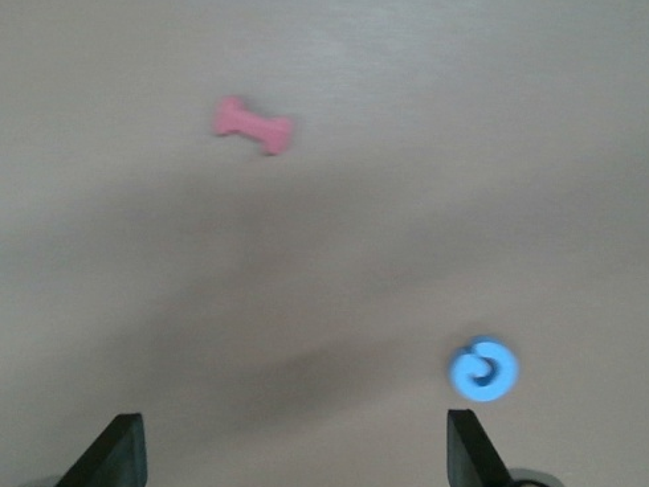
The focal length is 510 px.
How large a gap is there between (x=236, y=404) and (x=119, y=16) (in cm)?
19.3

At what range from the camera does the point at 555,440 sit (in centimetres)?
27.7

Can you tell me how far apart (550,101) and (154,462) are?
0.269 metres

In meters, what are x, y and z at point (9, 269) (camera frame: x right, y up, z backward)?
(-0.150, -0.012, -0.245)

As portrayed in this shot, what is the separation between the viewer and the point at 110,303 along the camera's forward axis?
0.251 metres

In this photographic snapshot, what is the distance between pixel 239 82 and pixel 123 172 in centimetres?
6.8

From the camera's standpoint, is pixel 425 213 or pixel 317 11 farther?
pixel 425 213

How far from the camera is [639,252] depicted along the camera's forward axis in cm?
25.6

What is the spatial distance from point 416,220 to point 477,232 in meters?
0.031

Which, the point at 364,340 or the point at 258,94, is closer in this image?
the point at 258,94

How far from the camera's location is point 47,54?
225 mm

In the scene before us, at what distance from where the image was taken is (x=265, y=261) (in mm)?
250

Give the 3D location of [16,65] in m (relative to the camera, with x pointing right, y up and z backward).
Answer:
(-0.137, 0.079, -0.225)

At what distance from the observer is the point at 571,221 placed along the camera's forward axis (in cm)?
25.1

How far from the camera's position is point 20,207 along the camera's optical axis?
239 mm

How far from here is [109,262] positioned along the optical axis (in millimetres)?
246

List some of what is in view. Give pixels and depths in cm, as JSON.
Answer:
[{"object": "loose round blue letter", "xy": [482, 369], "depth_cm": 26.0}]

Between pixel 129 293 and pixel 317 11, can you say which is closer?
pixel 317 11
